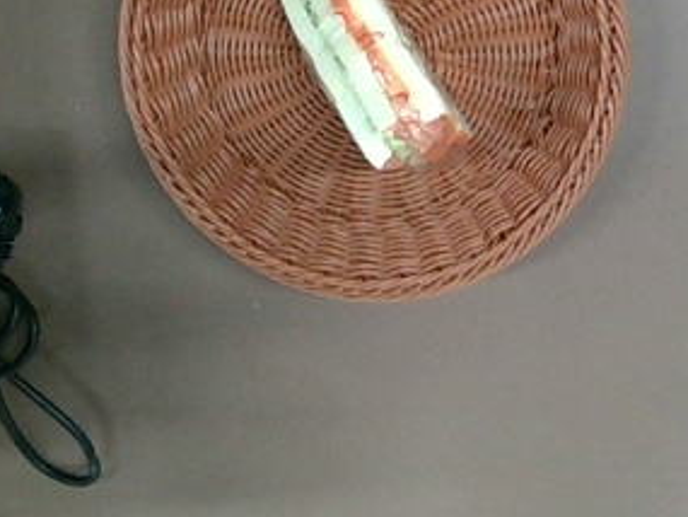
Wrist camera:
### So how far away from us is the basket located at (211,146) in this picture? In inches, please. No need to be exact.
23 inches

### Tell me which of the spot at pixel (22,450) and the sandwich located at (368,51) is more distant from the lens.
The spot at pixel (22,450)

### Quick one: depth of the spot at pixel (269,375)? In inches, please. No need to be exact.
26 inches

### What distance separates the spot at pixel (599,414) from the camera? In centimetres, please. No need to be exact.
65 centimetres

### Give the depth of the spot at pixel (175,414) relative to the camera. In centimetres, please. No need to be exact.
69 centimetres

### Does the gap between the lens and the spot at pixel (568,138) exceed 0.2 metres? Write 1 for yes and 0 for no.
1

